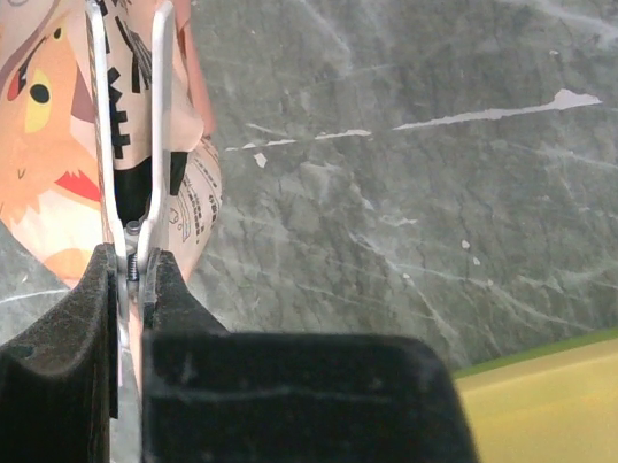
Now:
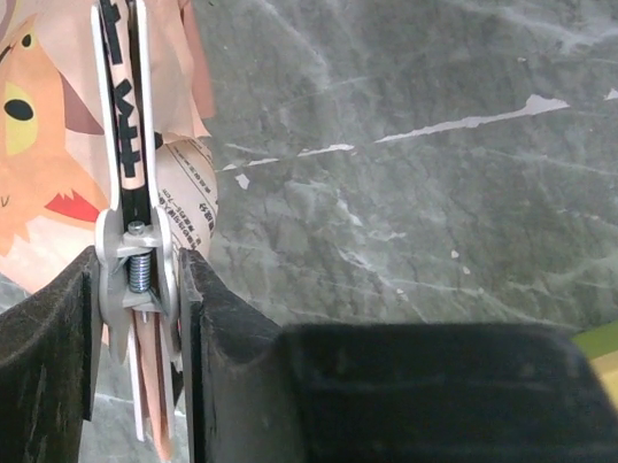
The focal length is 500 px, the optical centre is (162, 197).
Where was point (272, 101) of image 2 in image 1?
[294, 85]
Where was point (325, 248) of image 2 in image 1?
[335, 229]
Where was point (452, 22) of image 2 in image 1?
[481, 13]
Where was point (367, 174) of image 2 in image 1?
[382, 159]
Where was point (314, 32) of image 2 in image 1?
[340, 20]
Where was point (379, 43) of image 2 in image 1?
[405, 32]
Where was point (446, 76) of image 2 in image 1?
[471, 67]
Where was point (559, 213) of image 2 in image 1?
[581, 211]
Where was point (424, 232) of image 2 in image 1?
[435, 220]
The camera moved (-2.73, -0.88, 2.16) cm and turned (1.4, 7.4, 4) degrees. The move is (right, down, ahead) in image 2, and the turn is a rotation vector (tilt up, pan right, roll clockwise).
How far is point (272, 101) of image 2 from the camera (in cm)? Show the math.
In image 1: (294, 85)
Lens distortion: small
Without the rotation = (294, 85) rotated by (-1.4, -7.4, -4) degrees = (219, 94)
Shift in x = 219 - 272 = -53 px
Pixels from centre = 219 - 162 = 57 px
Depth = (focal length × move right - pixels from centre × move ahead) / shift = (500 × (-2.73) - 57 × 2.16) / (-53) = (-1365 - 123.12) / (-53) = -1488.12 / (-53) = 28.1 cm
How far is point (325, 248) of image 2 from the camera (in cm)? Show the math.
In image 1: (335, 229)
Lens distortion: small
Without the rotation = (335, 229) rotated by (-1.4, -7.4, -4) degrees = (268, 230)
Shift in x = 268 - 325 = -57 px
Pixels from centre = 268 - 162 = 106 px
Depth = (focal length × move right - pixels from centre × move ahead) / shift = (500 × (-2.73) - 106 × 2.16) / (-57) = (-1365 - 228.96) / (-57) = -1593.96 / (-57) = 28.0 cm
